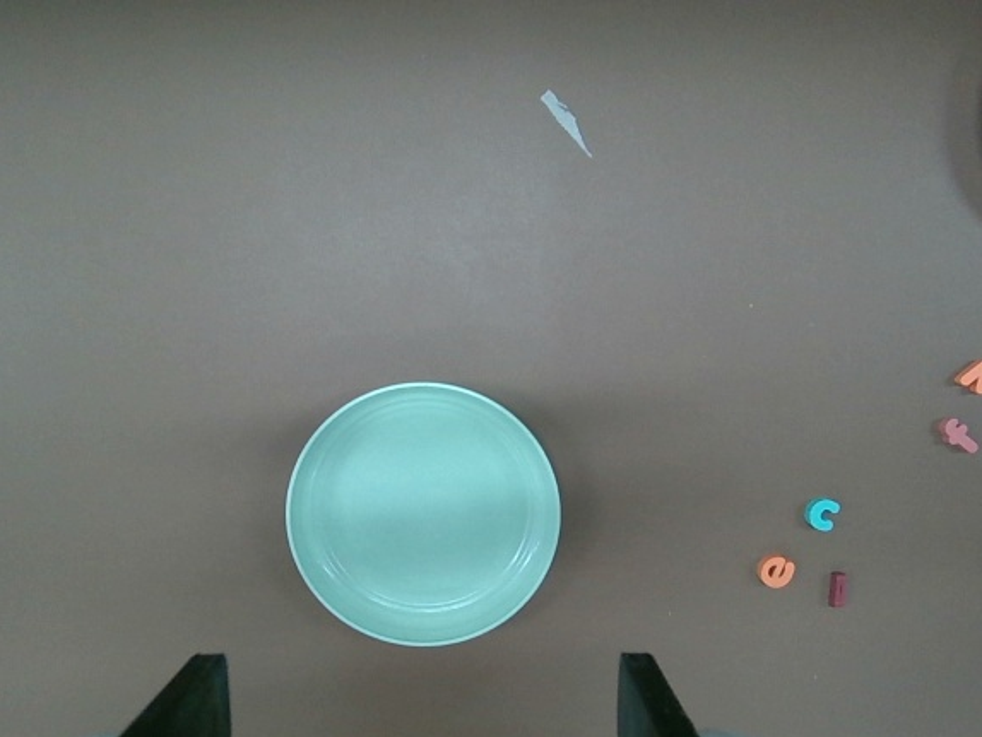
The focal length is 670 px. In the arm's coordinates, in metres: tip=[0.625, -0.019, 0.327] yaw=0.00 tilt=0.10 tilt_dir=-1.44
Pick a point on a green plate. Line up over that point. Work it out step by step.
Green plate: at (421, 513)
Going straight down, the gripper lands at: (447, 420)
Offset right in the image: about -0.022 m
Offset up in the image: about -0.071 m
Image right, in the arm's axes = (cos(yaw), sin(yaw)) = (cos(0.00), sin(0.00)) = (1.000, 0.000)
Image up, in the arm's axes = (-sin(yaw), cos(yaw)) = (0.000, 1.000)
Move = offset right * image right + offset up * image up = -0.022 * (1.000, 0.000) + (-0.071) * (0.000, 1.000) = (-0.022, -0.071) m
Goal = tip + move = (0.625, -0.019) + (-0.022, -0.071) = (0.603, -0.090) m
Length of the move = sqrt((-0.022)^2 + (-0.071)^2) = 0.074 m
Lined up already (within 0.02 m)? 0.074 >= 0.02, so no
